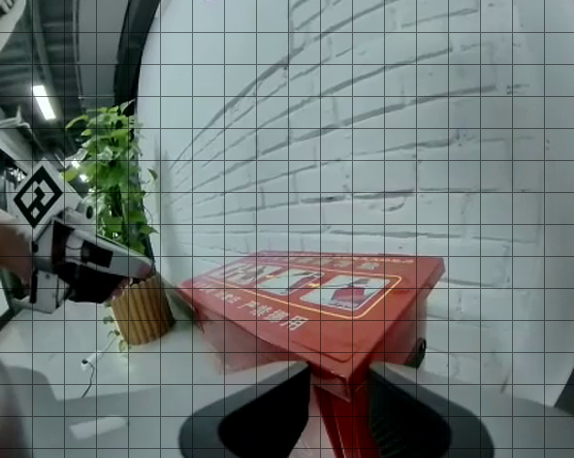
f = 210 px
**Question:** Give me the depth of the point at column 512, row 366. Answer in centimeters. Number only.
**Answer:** 15.3

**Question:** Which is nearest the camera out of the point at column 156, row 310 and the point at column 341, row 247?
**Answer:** point at column 341, row 247

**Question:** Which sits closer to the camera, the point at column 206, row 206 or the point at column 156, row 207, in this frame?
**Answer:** point at column 206, row 206

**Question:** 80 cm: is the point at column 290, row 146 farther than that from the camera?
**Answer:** No.

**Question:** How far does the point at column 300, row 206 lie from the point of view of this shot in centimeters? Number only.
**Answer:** 44.3

